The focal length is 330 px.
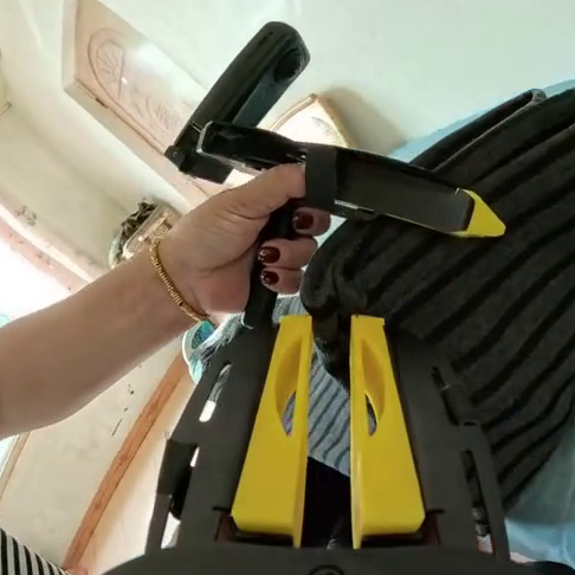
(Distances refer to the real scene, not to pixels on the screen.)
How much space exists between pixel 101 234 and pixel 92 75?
1.723m

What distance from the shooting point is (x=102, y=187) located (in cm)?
323.6

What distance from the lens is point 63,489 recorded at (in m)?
2.600

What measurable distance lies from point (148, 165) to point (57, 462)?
2.943 m

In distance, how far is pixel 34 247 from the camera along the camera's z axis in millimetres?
2861

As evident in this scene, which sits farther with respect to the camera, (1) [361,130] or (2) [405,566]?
(1) [361,130]

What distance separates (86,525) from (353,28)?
4.416 meters

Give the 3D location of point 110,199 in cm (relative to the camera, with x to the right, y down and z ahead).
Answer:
(-192.5, -98.0, 332.1)

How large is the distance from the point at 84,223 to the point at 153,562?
151.57 inches

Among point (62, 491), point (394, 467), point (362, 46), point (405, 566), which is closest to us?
point (405, 566)

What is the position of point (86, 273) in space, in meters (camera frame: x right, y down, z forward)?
(-2.062, -0.182, 3.111)

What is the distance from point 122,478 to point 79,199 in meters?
2.942

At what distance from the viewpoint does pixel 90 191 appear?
3.214 metres

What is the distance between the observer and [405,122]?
3.538 ft

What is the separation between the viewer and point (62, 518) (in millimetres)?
2501

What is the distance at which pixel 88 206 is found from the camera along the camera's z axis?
3.192 meters

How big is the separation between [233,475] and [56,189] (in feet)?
13.113

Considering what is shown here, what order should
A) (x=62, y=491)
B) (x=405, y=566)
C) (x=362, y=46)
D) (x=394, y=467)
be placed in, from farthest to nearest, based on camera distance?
(x=62, y=491)
(x=362, y=46)
(x=394, y=467)
(x=405, y=566)

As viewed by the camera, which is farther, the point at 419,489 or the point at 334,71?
the point at 334,71

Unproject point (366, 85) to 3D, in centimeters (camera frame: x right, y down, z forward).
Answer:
(25.7, -72.1, 104.6)

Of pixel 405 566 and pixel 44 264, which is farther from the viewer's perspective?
pixel 44 264

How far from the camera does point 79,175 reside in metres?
3.161

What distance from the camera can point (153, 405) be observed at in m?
3.199
